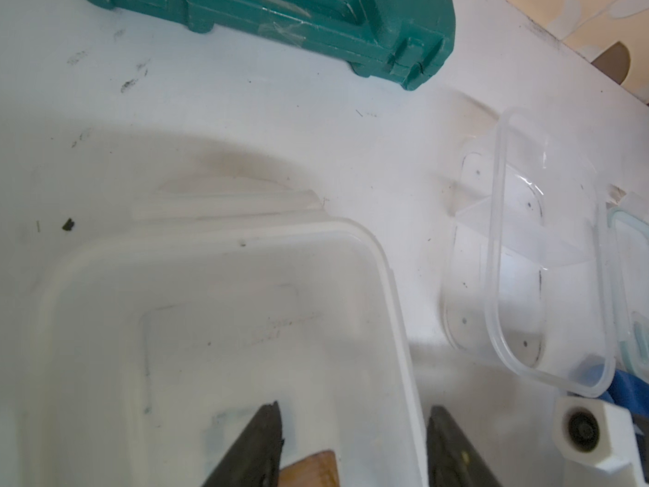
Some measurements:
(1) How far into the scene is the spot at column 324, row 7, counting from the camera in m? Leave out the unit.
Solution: 0.21
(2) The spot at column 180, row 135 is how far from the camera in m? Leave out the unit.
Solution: 0.19
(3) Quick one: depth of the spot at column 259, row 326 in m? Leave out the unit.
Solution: 0.18
